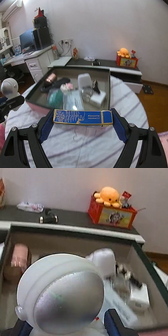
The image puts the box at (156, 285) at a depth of 1.0ft.
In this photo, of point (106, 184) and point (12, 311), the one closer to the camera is point (12, 311).
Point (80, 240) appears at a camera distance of 1.3ft.
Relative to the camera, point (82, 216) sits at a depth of 4.6ft.
